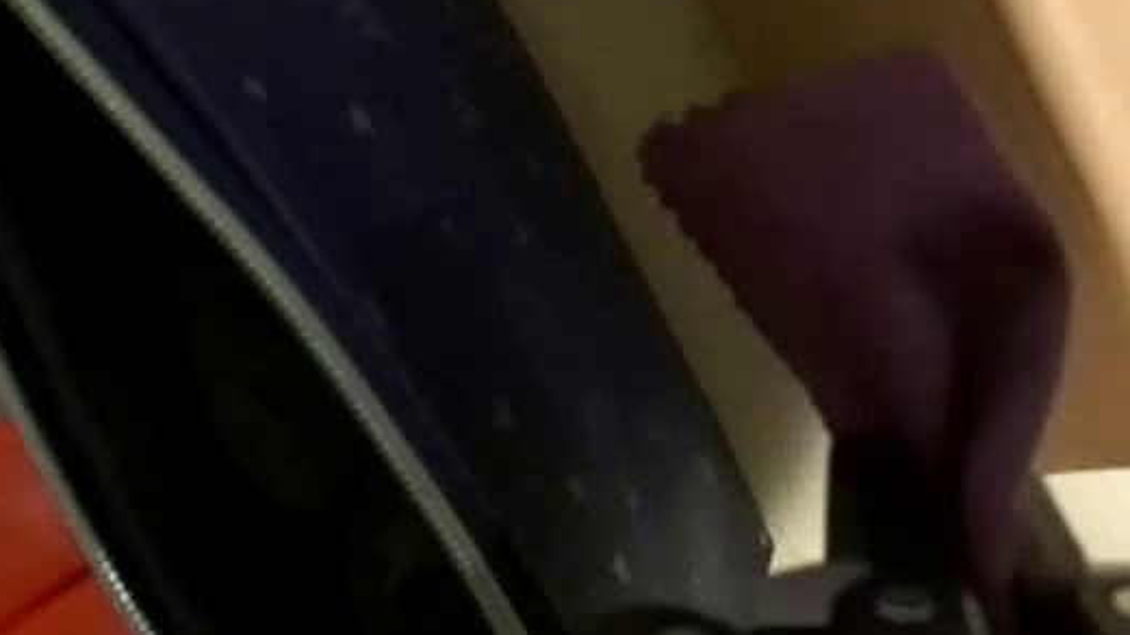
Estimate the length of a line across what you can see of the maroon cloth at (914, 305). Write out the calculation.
True span ≈ 2.8 cm
Edges: (806, 384), (1041, 214)
Apparent span = √((1041 − 806)² + (384 − 214)²) = 290 px
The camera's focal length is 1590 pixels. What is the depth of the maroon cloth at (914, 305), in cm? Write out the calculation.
Distance = focal length × true span ÷ apparent span = 1590 × 2.8 ÷ 290 = 15.4 cm
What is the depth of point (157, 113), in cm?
17.5
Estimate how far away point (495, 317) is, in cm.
22.0
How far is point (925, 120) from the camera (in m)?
0.157
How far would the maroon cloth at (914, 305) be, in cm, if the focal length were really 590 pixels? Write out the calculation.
Distance = focal length × true span ÷ apparent span = 590 × 2.8 ÷ 290 = 5.7 cm
